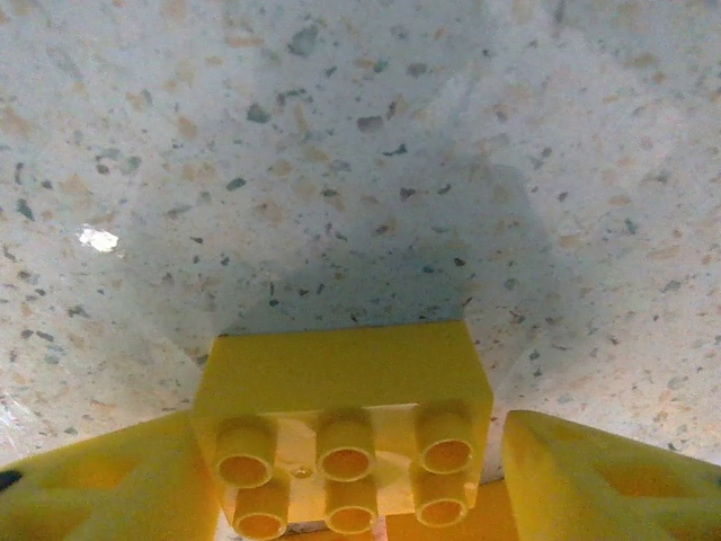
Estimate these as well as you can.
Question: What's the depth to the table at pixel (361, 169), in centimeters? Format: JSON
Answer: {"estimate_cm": 6.8}

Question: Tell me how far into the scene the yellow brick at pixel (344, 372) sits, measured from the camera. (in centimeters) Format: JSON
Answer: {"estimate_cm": 7.4}

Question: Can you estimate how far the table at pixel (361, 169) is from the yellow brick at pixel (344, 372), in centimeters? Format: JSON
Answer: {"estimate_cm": 3.3}

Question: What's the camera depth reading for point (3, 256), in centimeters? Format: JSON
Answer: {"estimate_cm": 7.2}

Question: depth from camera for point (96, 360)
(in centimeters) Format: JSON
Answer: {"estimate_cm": 8.4}

